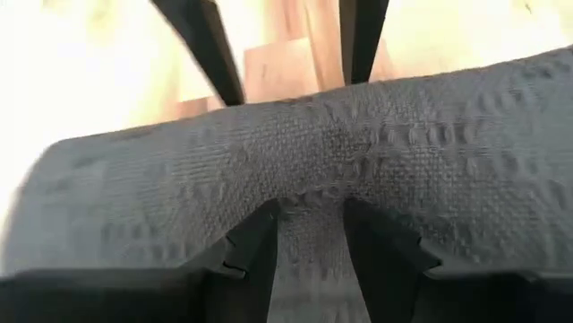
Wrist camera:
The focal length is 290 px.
the textured weave at <446, 146> camera depth	3.8in.
Up/down to aim the jaws at the textured weave at <446, 146> (camera frame)	Up.
the textured weave at <446, 146> lateral displacement relative to the gripper	1.7in right.
